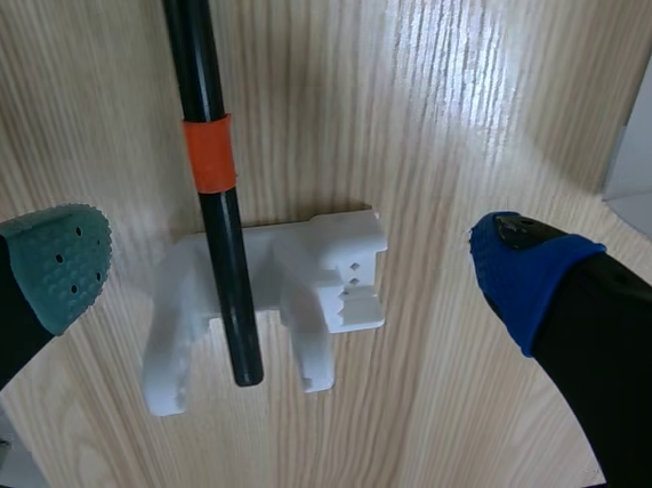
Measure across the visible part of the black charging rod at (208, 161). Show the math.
True size: about 1.2 cm
Edges: (190, 165), (232, 158)
Size in pixels = sqrt((232 - 190)^2 + (165 - 158)^2) = 43 px
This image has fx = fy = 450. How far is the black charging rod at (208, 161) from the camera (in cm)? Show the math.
Distance from the camera = focal length * true size / size in pixels = 450 * 1.2 / 43 = 12.6 cm
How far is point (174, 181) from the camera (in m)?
0.16
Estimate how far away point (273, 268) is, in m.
0.17
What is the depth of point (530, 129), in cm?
17.3
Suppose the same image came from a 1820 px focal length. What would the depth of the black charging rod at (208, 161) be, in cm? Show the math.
Distance from the camera = focal length * true size / size in pixels = 1820 * 1.2 / 43 = 50.8 cm
